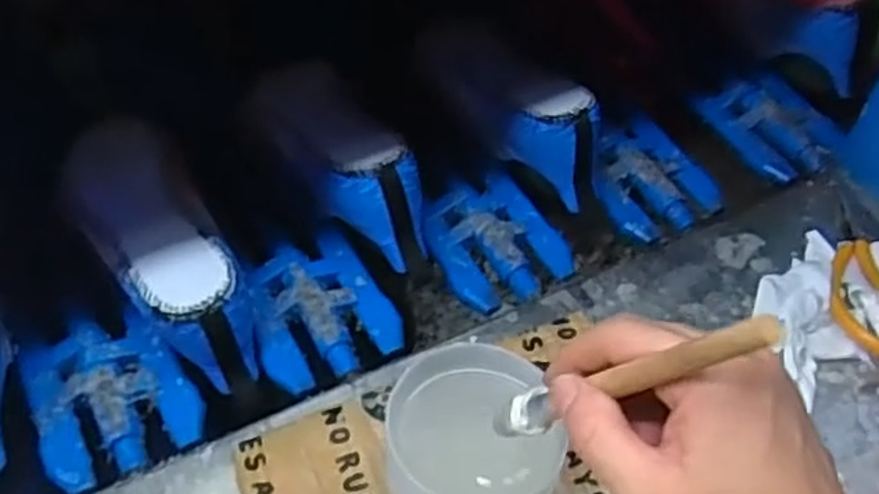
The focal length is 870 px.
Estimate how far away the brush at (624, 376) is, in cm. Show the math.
Opposite edges: (495, 427), (779, 321)
Real size across the view ≈ 11.6 cm
Size in pixels = √((779 - 495)² + (427 - 321)²) = 303 px
Depth = focal length × real size / size in pixels = 870 × 11.6 / 303 = 33.3 cm
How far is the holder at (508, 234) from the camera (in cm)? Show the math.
Opposite edges: (457, 183), (530, 299)
Real size across the view ≈ 10.4 cm
Size in pixels = √((530 - 457)² + (299 - 183)²) = 137 px
Depth = focal length × real size / size in pixels = 870 × 10.4 / 137 = 66.0 cm
